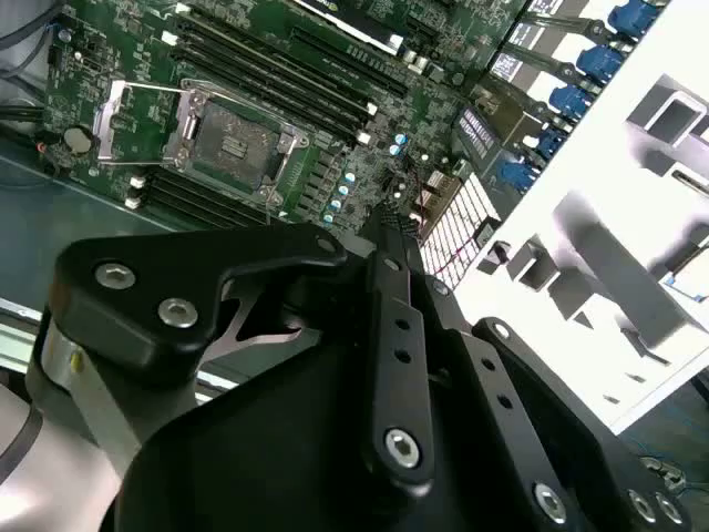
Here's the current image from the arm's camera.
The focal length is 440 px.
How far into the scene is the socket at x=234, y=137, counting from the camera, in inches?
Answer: 13.4 inches from the camera.
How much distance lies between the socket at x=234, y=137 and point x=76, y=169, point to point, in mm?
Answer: Roughly 140 millimetres in a straight line.
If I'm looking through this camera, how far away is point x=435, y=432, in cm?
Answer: I'd estimate 7.9 centimetres.
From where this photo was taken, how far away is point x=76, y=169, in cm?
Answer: Point x=76, y=169 sits about 36.1 centimetres away.
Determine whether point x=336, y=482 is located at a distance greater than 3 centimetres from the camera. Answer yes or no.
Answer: yes
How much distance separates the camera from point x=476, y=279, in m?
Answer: 0.226 metres from the camera.
